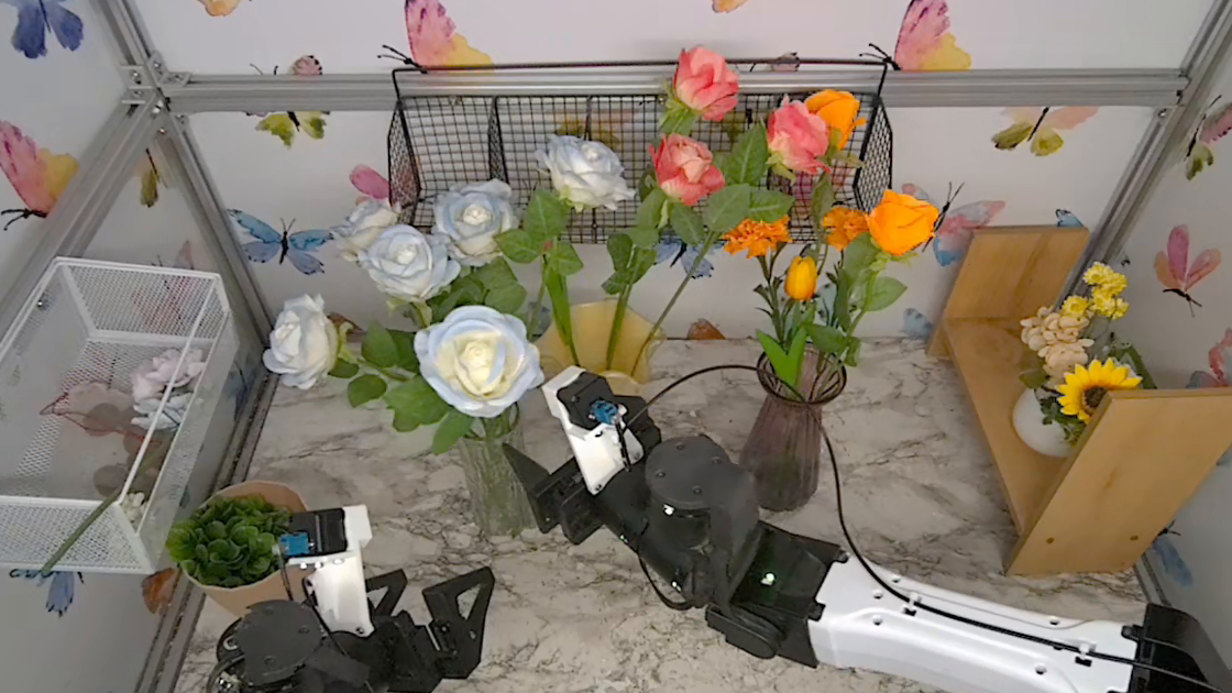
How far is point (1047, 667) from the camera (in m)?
0.464
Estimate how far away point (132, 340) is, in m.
0.821
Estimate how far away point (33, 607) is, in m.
0.812
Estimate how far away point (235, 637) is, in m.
0.478
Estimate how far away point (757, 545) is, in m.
0.595
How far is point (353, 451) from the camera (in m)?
1.109
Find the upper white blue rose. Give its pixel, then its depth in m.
(305, 347), 0.718 m
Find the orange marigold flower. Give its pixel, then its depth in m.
(755, 239), 0.848 m
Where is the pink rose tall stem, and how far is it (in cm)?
(705, 79), 81.0 cm
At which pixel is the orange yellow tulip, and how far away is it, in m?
(804, 278), 0.861 m
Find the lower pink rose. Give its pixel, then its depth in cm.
(796, 132), 78.1 cm
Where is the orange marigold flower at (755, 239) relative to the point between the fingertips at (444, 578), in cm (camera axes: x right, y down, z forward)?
28.1, -31.3, 17.0
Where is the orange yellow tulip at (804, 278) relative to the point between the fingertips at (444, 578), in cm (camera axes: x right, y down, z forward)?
33.4, -27.5, 18.3
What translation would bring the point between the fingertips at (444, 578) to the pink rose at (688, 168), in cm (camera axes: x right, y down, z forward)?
21.0, -37.5, 13.8
